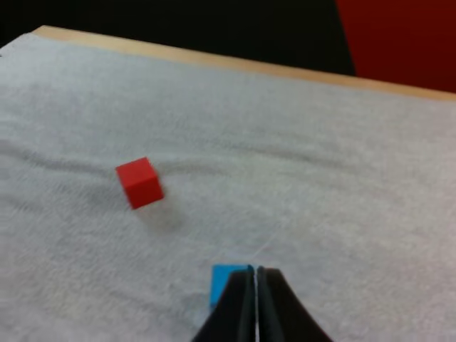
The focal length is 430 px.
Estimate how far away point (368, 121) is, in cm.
60.2
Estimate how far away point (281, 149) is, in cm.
56.8
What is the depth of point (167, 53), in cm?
77.1
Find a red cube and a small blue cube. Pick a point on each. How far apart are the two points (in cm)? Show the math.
Red cube: at (138, 177), depth ~ 49.0 cm
Small blue cube: at (221, 271), depth ~ 40.2 cm
Gap in the image plane ~ 12.9 cm
Depth gap = 49.0 - 40.2 = 8.8 cm
Distance = sqrt(gap in the image plane**2 + depth gap**2) = sqrt(12.9**2 + 8.8**2) = 15.6 cm
